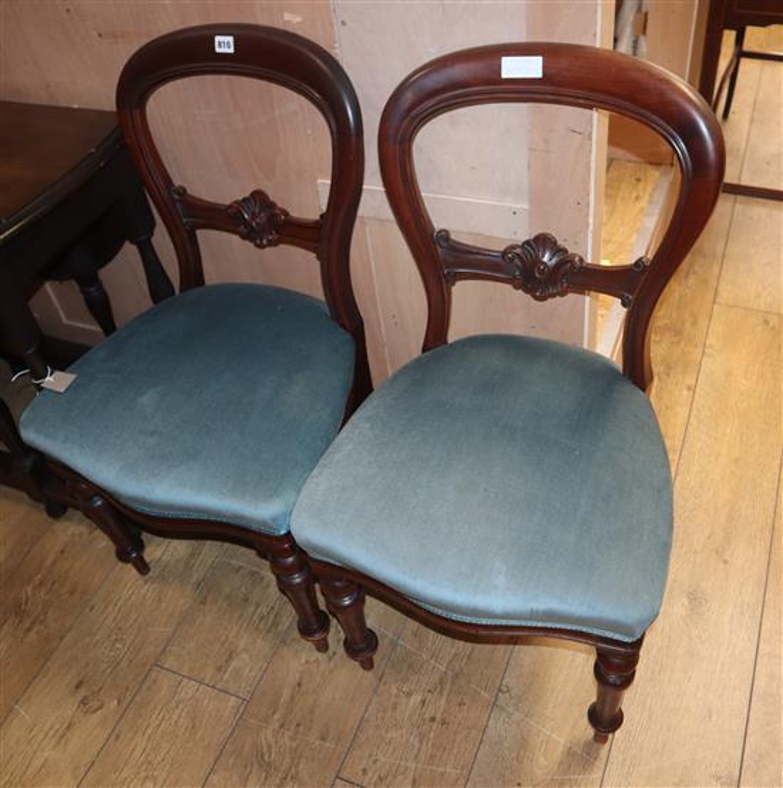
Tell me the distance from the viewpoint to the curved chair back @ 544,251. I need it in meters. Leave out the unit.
1.5

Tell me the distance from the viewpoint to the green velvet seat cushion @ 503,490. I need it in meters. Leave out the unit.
1.4

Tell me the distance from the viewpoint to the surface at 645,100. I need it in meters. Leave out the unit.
1.4

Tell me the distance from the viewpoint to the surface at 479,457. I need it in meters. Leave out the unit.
1.5

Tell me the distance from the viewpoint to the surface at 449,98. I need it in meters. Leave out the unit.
1.4

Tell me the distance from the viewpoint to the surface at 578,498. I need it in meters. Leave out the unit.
1.4

